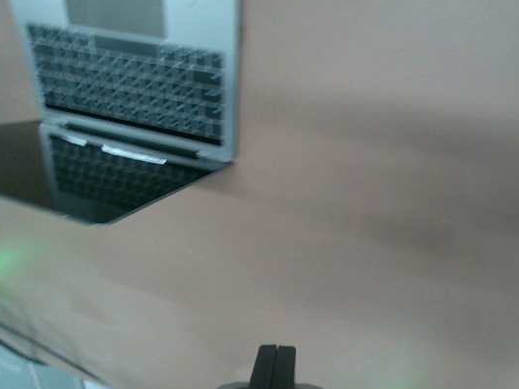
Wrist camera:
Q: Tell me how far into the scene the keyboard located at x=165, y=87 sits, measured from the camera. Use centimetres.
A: I'd estimate 43.7 centimetres.
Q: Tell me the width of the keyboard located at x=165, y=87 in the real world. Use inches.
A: 3.9 inches, roughly.
